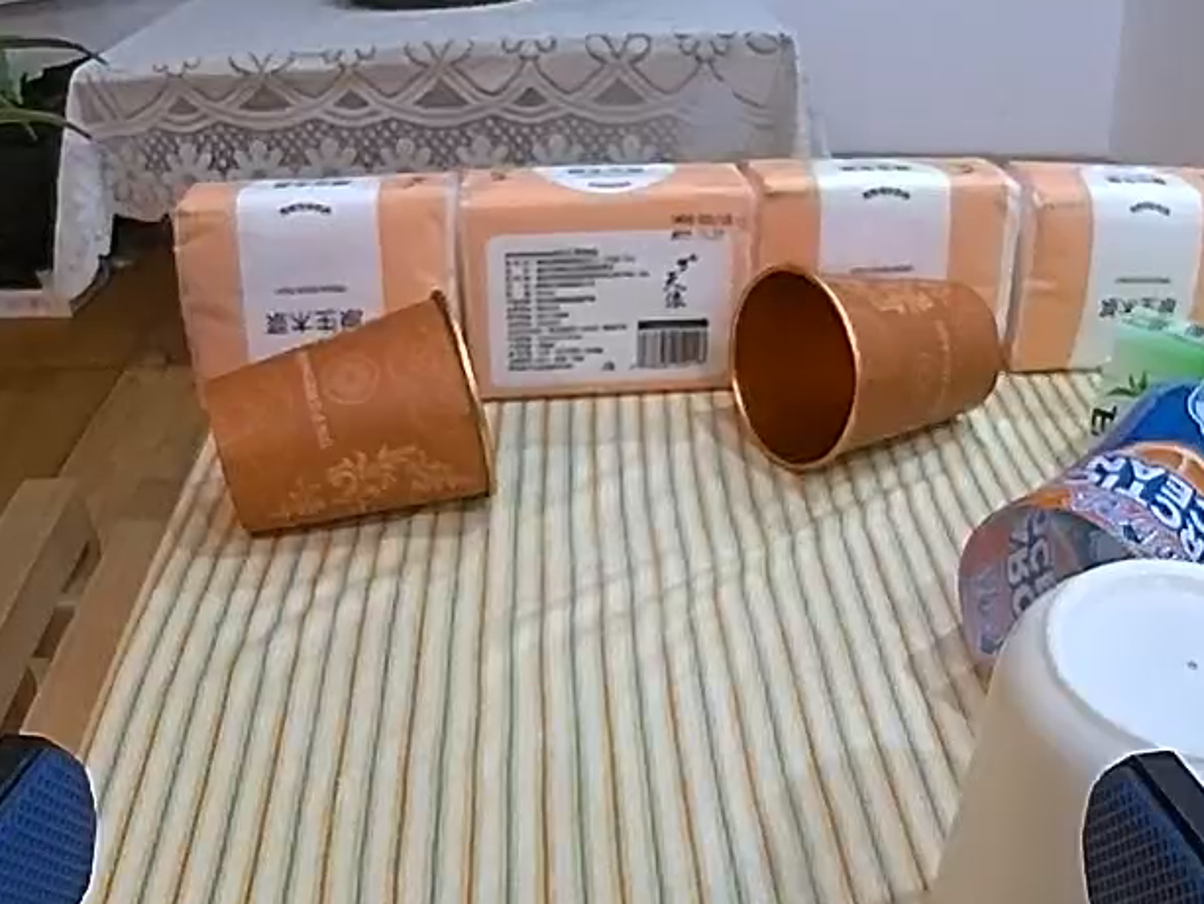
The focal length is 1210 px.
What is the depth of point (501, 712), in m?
0.324
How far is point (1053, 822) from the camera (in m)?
0.182
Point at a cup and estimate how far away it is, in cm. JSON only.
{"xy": [798, 340], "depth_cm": 45.4}
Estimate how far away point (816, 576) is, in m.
0.379
